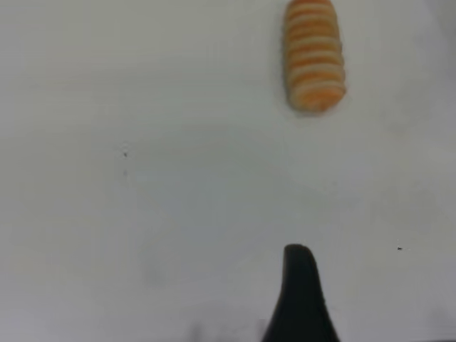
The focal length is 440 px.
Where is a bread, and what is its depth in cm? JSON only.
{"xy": [313, 53], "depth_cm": 46.8}
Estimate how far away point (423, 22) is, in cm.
53.5
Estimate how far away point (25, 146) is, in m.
0.467
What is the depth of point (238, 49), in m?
0.517
